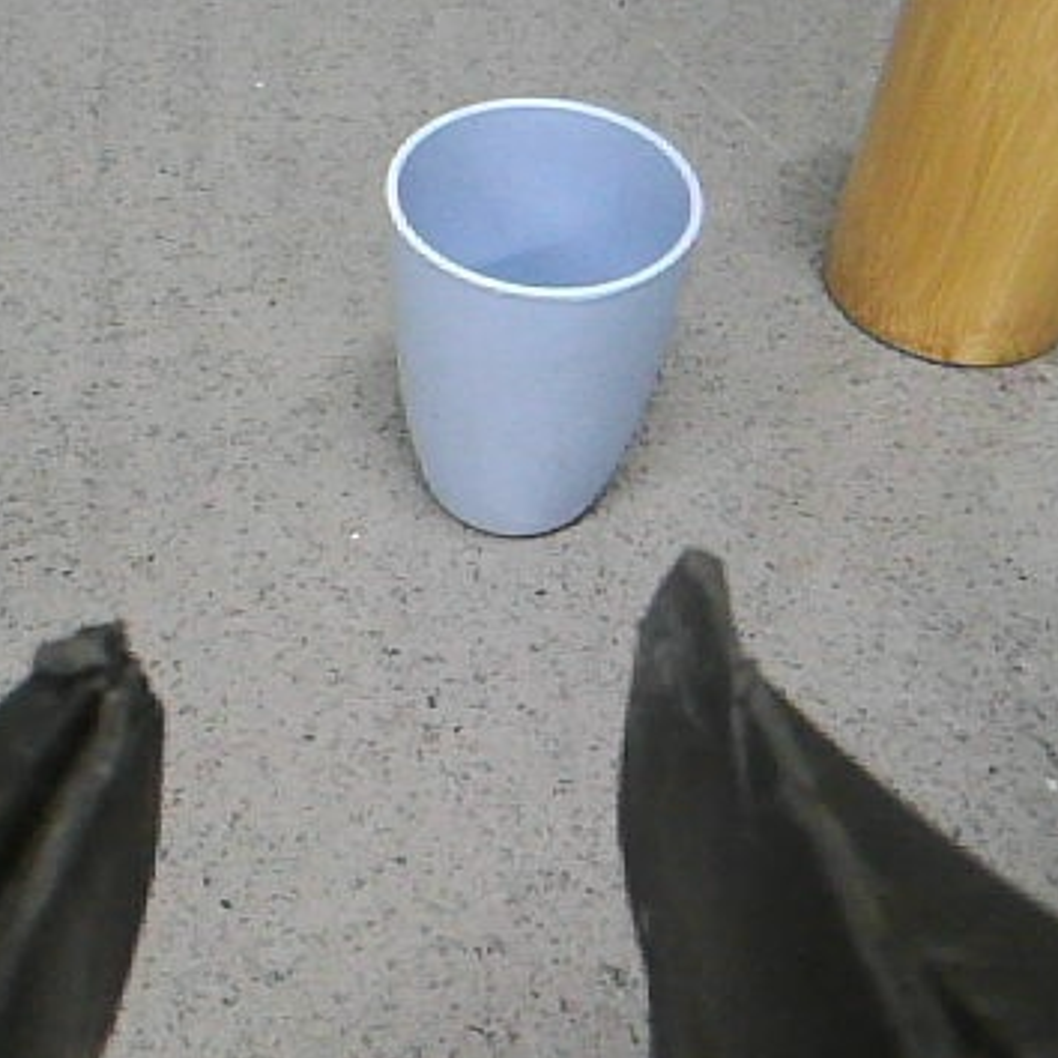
**Question:** State whether the blue cup lies to the right or left of the bamboo holder at (x=1029, y=82) as seen in the image.
A) left
B) right
**Answer:** A)

**Question:** Is the blue cup over 0.1m wide?
A) No
B) Yes
**Answer:** A)

